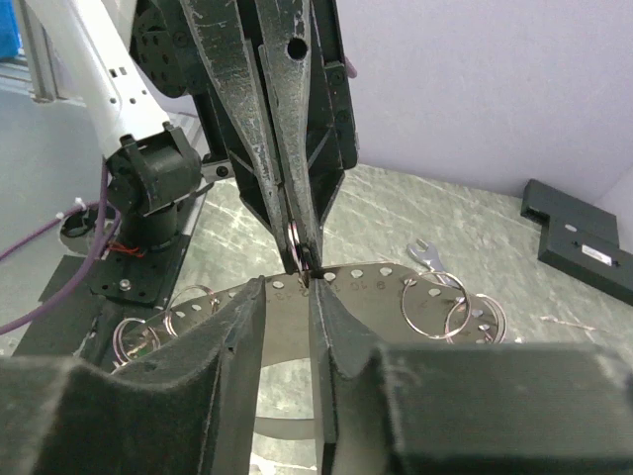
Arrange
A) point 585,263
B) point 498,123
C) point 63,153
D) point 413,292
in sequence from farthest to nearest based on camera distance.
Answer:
point 498,123, point 585,263, point 63,153, point 413,292

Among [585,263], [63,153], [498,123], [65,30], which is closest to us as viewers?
[65,30]

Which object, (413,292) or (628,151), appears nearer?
(413,292)

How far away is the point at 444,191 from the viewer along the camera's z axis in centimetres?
75.9

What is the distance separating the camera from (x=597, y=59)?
25.75 inches

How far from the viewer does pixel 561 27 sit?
62.2 cm

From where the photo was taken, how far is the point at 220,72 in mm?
161

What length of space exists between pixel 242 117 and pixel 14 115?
65.8 cm

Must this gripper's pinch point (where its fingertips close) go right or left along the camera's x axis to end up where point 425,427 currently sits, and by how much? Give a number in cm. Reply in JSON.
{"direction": "right", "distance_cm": 1.8}

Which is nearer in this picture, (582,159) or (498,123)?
(498,123)

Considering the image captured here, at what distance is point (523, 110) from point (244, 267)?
0.531 meters

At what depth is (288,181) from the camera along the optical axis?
0.149 meters

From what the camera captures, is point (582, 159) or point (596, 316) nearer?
point (596, 316)

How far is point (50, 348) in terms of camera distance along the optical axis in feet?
1.312

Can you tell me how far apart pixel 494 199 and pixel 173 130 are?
1.899 ft

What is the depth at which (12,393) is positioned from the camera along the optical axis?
3.3 centimetres

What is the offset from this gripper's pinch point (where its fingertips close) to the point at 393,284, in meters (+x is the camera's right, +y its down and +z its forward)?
(0.038, 0.000, 0.012)

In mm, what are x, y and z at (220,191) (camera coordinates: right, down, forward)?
(-141, -67, 623)

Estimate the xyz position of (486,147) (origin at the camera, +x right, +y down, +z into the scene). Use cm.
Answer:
(30.0, -15.9, 76.6)

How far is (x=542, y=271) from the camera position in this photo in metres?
0.664

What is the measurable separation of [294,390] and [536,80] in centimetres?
59.7

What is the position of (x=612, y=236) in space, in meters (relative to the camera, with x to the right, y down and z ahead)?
(0.501, -0.003, 0.735)

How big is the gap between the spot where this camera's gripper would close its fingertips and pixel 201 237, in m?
0.428

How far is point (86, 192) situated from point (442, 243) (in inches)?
20.03

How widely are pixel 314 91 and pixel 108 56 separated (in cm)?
30.5

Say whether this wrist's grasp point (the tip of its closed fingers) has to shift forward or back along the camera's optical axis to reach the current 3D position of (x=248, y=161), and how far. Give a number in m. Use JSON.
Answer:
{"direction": "forward", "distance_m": 0.039}

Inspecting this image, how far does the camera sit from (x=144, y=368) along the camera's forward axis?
0.251ft
